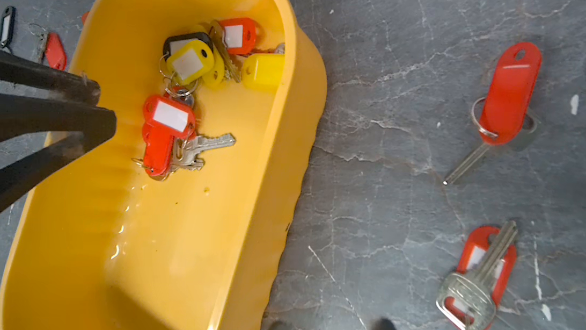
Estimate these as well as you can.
Turn the image upside down: which of the red tag at (x=510, y=92) or the red-tagged key at (x=239, y=29) would now appear lower?
Answer:
The red-tagged key
If you stood beside the camera facing the same way as the lens, which side is the red tag at (x=510, y=92) on, right or left?
Answer:
Right
From the camera's view, which side of the red tag at (x=510, y=92) faces away from the red-tagged key at (x=239, y=29), right or left, so a sideways reach there won't hit the red-tagged key at (x=239, y=29)?
Answer:
Right
